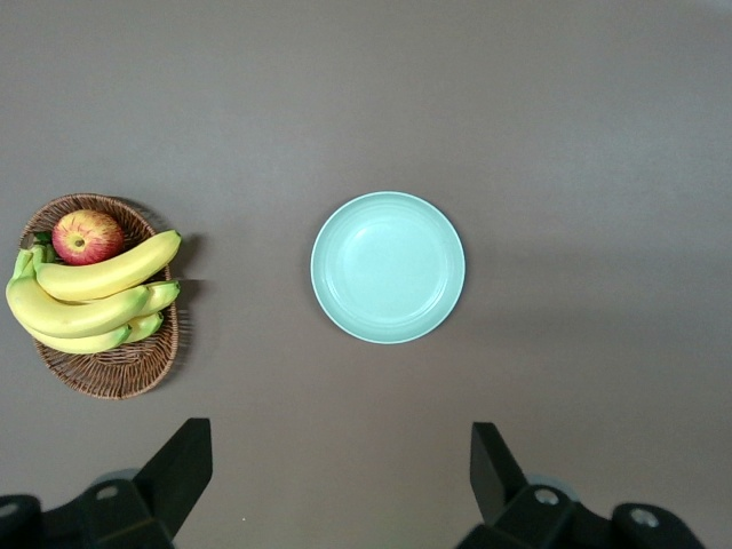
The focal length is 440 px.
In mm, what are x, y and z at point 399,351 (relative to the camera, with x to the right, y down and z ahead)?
(42, 100, 616)

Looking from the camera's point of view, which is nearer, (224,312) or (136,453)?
(224,312)

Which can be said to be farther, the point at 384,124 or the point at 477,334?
the point at 477,334

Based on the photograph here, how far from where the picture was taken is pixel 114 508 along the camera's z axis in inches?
3.86

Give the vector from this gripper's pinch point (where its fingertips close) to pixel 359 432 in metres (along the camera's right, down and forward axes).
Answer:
(-0.004, 0.159, 0.475)

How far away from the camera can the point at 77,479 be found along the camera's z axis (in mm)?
672

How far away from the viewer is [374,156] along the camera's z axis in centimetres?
57.4

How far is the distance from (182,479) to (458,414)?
54.8 centimetres

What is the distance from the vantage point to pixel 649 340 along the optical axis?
1.973ft

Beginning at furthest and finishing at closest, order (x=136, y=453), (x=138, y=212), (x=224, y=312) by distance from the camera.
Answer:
(x=136, y=453) → (x=224, y=312) → (x=138, y=212)

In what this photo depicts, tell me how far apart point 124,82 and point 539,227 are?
1.877 feet

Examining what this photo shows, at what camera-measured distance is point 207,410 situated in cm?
64.3

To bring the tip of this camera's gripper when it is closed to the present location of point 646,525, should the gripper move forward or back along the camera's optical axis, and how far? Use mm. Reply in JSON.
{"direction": "back", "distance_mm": 71}

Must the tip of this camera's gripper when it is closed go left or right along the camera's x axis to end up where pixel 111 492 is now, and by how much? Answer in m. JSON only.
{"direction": "left", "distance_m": 0.050}

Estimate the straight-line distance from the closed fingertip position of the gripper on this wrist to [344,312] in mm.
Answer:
434

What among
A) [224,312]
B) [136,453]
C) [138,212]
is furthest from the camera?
[136,453]

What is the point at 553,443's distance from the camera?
630 mm

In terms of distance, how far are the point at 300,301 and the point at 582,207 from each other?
1.295ft

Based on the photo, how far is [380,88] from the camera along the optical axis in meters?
0.560

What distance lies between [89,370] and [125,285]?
0.582 ft

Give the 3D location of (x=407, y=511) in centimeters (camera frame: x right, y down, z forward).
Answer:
(5.7, 34.7, 65.8)

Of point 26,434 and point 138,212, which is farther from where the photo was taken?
point 26,434

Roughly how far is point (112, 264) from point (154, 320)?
8.9 cm

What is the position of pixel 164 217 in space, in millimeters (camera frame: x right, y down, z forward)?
(-278, -83, 597)

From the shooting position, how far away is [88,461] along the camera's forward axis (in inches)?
26.21

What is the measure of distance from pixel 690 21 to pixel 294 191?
0.529 m

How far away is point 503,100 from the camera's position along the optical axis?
1.826 ft
